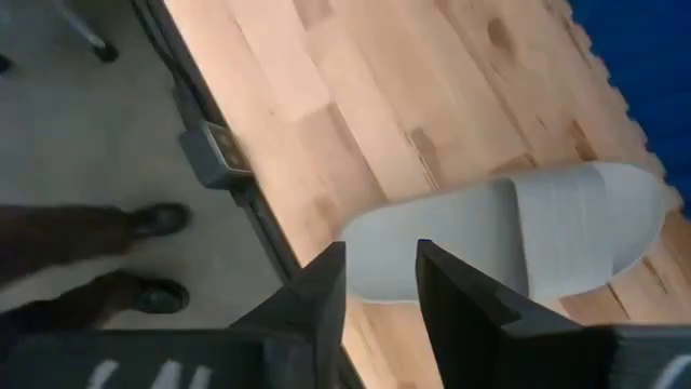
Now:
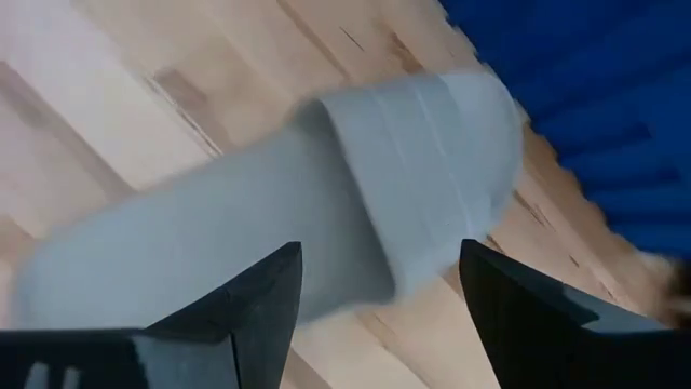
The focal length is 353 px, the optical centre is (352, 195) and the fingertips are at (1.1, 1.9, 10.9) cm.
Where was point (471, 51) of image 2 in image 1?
[641, 141]
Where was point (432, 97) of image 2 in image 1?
[586, 182]
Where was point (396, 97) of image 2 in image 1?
[561, 179]
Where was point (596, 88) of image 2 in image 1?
out of view
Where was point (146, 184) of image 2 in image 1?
[395, 197]
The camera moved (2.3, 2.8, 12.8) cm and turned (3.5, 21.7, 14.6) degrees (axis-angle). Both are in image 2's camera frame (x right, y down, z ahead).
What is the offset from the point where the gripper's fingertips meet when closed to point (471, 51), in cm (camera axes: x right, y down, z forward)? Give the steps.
Same point in image 1: (641, 141)
Lens distortion: small
Without the rotation = (641, 141) rotated by (-3.5, -21.7, -14.6) degrees = (449, 128)
Shift in y = 128 - 51 = 77 px
Pixels from centre = 128 - 195 = -67 px
Depth = (focal length * move down - pixels from centre * move ahead) / shift = (353 * 2.8 - (-67) * 12.8) / 77 = (988.4 - (-857.6)) / 77 = 1846 / 77 = 24.0 cm
Right of the camera ≈ 8.2 cm
Down from the camera ≈ -9.9 cm
From the fingertips = (right, down, depth) - fingertips = (8.2, -9.9, 24.0) - (1.1, 1.9, 10.9) = (7.1, -11.8, 13.1) cm
Is that point where the fingertips would close? no
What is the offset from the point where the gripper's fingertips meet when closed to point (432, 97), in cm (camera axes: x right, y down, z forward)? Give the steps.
Same point in image 1: (586, 182)
Lens distortion: small
Without the rotation = (586, 182) rotated by (-3.5, -21.7, -14.6) degrees = (420, 170)
Shift in y = 170 - 97 = 73 px
Pixels from centre = 170 - 195 = -25 px
Depth = (focal length * move down - pixels from centre * move ahead) / shift = (353 * 2.8 - (-25) * 12.8) / 73 = (988.4 - (-320)) / 73 = 1308.4 / 73 = 17.9 cm
Right of the camera = (x - centre x) * depth / focal length = (432 - 352) * 17.9 / 353 = 4.1 cm
Down from the camera = (y - centre y) * depth / focal length = (97 - 195) * 17.9 / 353 = -5.0 cm
From the fingertips = (right, down, depth) - fingertips = (4.1, -5.0, 17.9) - (1.1, 1.9, 10.9) = (3.0, -6.9, 7.0) cm
Is that point where the fingertips would close? no
